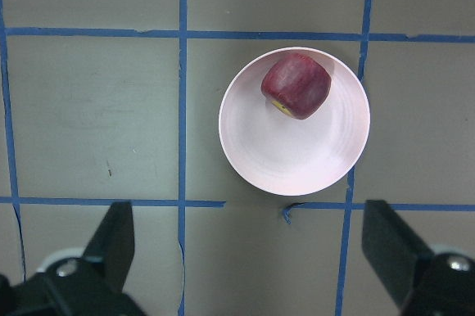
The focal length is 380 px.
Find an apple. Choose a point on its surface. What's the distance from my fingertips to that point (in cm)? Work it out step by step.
Where the fingertips would meet: pixel (247, 210), depth ≈ 15.9 cm
Apple: pixel (297, 83), depth ≈ 43.7 cm
Forward = object depth - fingertip depth = 43.7 - 15.9 = 27.8 cm
Right of the fingertips ≈ 7.8 cm
Down from the fingertips ≈ -7.8 cm
Distance = sqrt(forward^2 + right^2 + down^2) = sqrt(27.8^2 + 7.8^2 + (-7.8)^2) = 29.9 cm
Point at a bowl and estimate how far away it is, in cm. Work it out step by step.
Pixel: (287, 155)
Edges: (219, 121), (369, 121)
Span in pixels = 369 - 219 = 150 px
True span ≈ 19.4 cm
Depth = focal length * true span / span in pixels = 380 * 19.4 / 150 = 49.1 cm
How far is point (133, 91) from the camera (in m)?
0.51
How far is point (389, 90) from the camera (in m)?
0.51
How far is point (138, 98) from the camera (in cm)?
51.4
